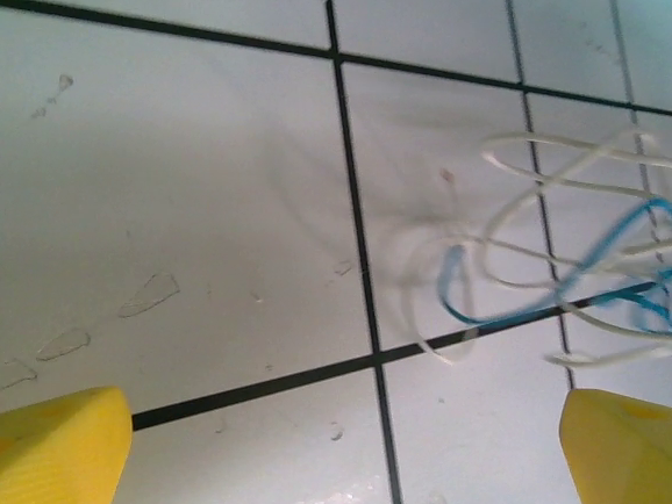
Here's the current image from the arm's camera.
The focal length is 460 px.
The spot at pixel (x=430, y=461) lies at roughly 153 millimeters from the camera.
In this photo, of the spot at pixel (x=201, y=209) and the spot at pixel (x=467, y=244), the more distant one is the spot at pixel (x=467, y=244).
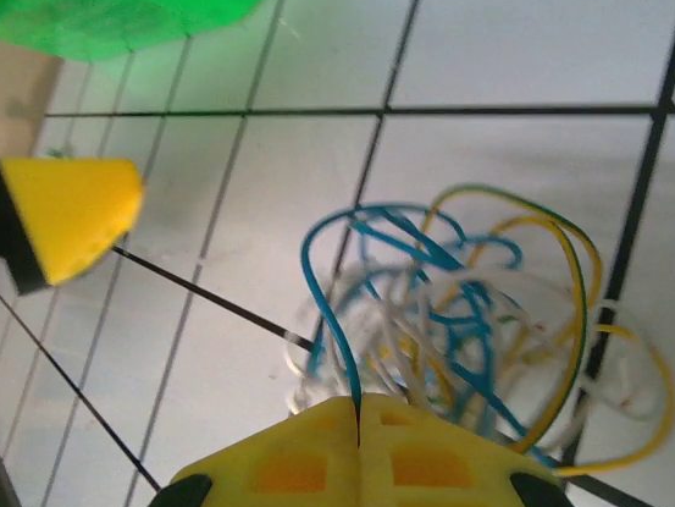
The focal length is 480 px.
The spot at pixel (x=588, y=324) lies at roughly 128 millimeters from the camera.
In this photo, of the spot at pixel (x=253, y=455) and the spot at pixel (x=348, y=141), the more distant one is the spot at pixel (x=348, y=141).
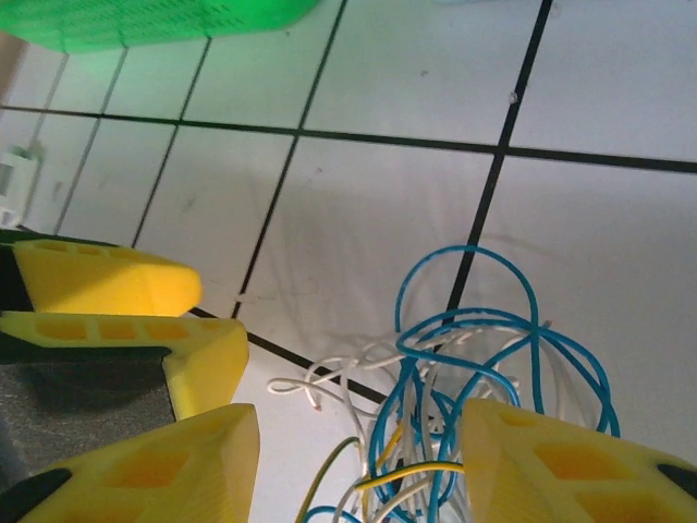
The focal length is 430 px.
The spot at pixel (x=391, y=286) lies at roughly 167 millimeters from the camera.
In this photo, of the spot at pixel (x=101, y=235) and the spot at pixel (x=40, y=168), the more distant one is the spot at pixel (x=40, y=168).
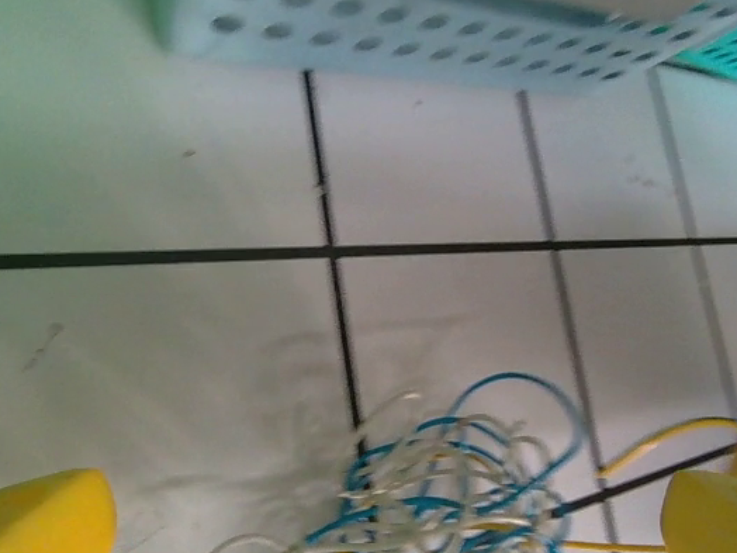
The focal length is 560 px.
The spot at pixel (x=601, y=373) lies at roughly 224 millimeters from the camera.
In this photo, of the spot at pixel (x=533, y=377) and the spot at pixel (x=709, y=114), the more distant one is the spot at pixel (x=709, y=114).
